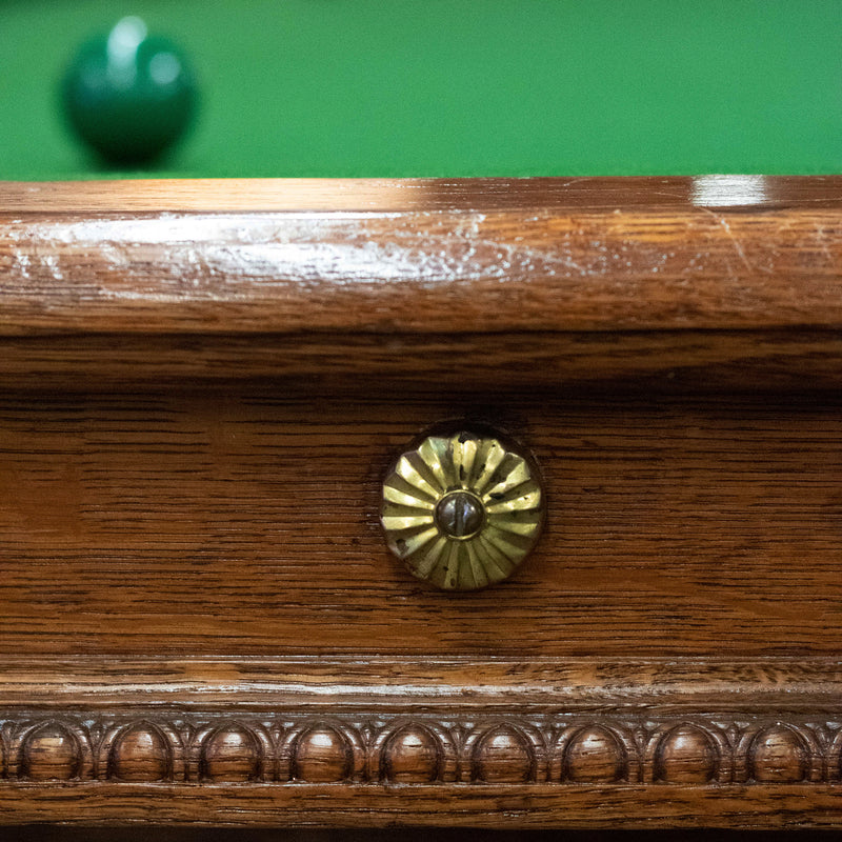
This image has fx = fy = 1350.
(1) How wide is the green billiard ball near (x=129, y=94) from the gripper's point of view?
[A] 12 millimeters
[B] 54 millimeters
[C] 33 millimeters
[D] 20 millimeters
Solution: B
